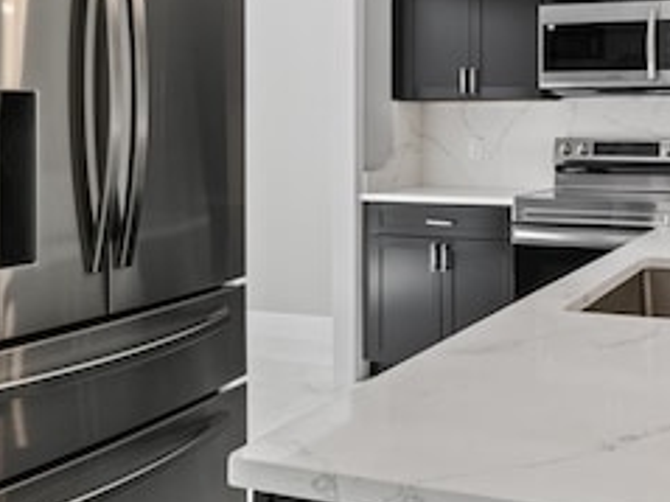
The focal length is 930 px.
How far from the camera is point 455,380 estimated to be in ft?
4.54

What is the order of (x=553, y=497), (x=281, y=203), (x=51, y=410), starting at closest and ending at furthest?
1. (x=553, y=497)
2. (x=51, y=410)
3. (x=281, y=203)

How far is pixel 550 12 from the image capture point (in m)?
4.41

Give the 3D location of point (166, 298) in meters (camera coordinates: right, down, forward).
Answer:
(-0.35, 0.10, 2.26)

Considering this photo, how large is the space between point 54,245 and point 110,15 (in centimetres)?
47

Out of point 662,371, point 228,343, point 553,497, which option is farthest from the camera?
point 228,343

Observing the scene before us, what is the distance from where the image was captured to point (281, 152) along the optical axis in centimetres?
565

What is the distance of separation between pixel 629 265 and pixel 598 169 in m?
2.58

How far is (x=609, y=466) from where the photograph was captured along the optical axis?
40.4 inches

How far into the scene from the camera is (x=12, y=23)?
188 centimetres

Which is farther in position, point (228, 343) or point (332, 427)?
point (228, 343)

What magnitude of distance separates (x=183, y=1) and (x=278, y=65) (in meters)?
3.41

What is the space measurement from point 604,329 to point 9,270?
1.09 metres

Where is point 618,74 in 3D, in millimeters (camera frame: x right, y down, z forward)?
(1333, -831, 4243)

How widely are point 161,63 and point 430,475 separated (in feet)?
4.65

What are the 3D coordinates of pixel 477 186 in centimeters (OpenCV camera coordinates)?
(78, -35, 511)

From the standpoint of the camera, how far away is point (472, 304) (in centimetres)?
452

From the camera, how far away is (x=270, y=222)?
572 cm

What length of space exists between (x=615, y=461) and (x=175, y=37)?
155 cm

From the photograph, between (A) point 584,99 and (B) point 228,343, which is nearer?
(B) point 228,343

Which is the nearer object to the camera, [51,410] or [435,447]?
[435,447]

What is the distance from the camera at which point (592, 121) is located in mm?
4718

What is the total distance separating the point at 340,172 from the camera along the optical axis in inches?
193
